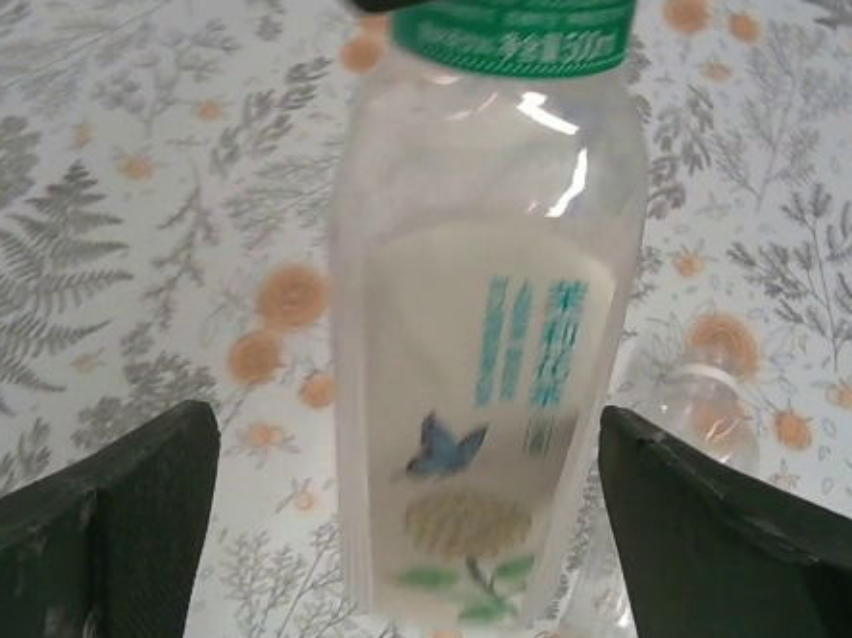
Straight-line range from the fingertips to the labelled bottle @ (491, 344): 2.5 centimeters.
